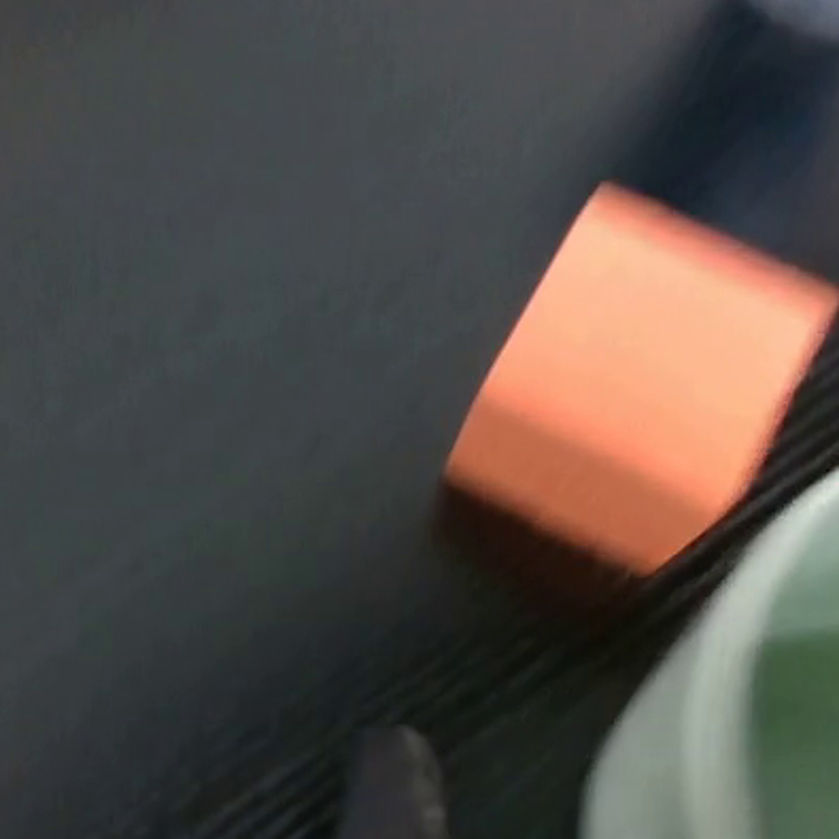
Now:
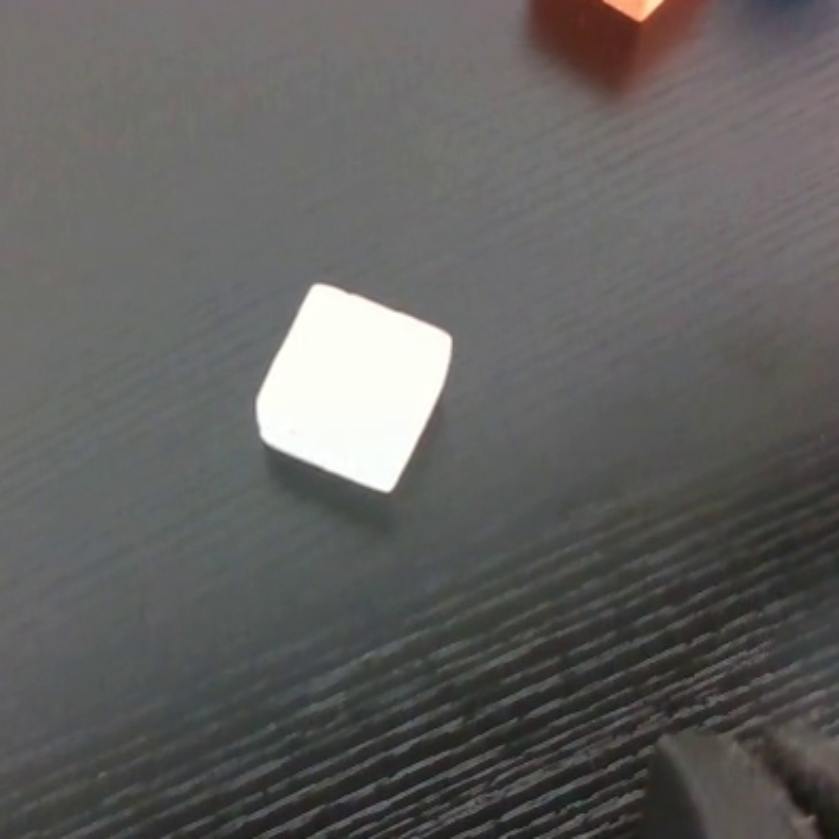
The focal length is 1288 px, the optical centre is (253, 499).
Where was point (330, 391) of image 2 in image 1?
out of view
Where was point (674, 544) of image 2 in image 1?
out of view
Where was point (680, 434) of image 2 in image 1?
out of view
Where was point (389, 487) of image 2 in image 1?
out of view
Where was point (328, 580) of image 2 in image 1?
out of view
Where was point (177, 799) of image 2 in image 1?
out of view
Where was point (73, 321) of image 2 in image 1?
out of view
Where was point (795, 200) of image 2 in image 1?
out of view
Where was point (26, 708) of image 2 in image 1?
out of view
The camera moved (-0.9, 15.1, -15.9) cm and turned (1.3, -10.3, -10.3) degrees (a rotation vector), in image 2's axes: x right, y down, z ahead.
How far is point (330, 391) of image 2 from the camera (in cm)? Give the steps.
Same point in image 1: out of view, so can't triangulate
Depth: about 31.0 cm
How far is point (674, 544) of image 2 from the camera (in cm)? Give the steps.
Same point in image 1: out of view, so can't triangulate
Depth: about 31.0 cm
